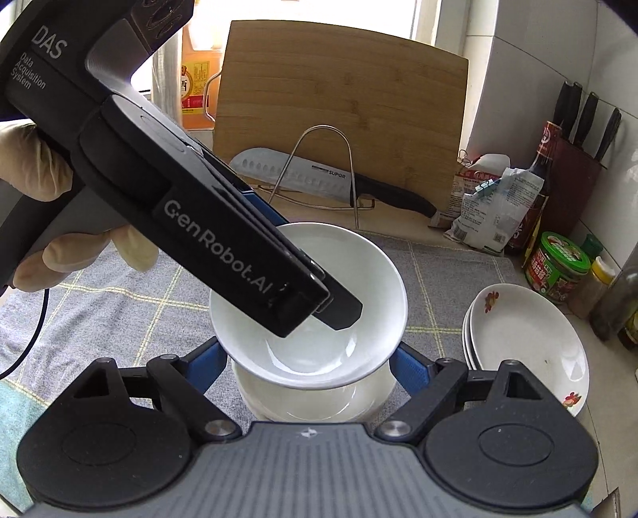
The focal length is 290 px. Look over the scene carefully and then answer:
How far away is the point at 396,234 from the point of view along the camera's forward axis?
1.441ft

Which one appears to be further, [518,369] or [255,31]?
[255,31]

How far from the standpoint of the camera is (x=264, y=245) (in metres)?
0.068

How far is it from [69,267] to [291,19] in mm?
514

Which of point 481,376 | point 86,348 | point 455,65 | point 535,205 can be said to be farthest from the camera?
point 535,205

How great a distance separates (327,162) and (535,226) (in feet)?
1.150

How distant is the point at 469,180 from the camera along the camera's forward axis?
434mm

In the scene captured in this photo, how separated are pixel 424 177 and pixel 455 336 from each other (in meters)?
0.231

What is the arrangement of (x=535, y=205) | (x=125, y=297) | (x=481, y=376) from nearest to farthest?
(x=481, y=376), (x=125, y=297), (x=535, y=205)

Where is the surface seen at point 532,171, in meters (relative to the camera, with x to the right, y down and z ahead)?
(0.358, -0.165, 0.355)

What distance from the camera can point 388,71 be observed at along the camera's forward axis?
0.333 meters

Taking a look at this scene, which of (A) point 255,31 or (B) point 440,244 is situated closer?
(A) point 255,31

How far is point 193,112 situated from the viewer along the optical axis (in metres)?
0.415

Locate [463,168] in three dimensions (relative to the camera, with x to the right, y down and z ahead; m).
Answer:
(0.256, -0.176, 0.425)

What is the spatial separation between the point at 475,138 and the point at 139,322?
1.873 ft

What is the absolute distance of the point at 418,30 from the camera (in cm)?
41.9

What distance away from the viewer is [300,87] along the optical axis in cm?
34.7

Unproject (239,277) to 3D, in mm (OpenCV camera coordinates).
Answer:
(-17, 1, 70)

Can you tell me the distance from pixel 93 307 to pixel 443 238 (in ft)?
1.675

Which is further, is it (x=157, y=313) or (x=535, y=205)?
(x=535, y=205)

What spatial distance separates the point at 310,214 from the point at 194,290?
0.709 ft

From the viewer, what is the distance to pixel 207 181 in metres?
0.066

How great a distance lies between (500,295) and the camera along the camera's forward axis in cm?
29.9
